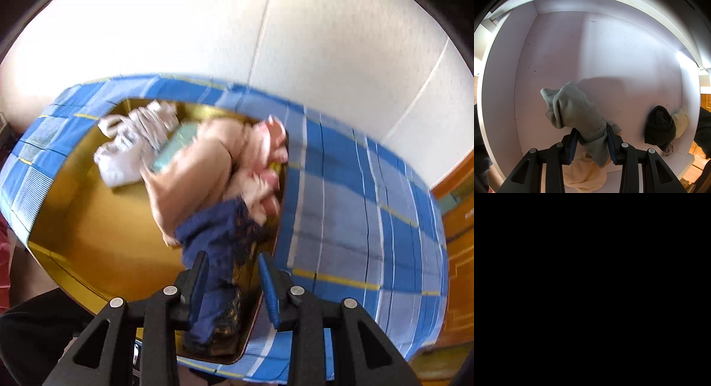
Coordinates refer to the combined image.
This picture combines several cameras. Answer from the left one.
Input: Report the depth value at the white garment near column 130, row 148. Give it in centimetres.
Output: It's 20.6 cm away.
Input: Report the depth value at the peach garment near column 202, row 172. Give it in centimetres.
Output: It's 17.7 cm away.
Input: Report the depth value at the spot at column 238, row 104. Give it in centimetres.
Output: It's 33.4 cm away.
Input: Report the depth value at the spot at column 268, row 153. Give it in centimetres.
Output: It's 21.7 cm away.
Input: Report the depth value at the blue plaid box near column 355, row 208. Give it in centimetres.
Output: It's 26.0 cm away.
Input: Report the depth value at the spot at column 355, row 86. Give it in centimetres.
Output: It's 28.7 cm away.
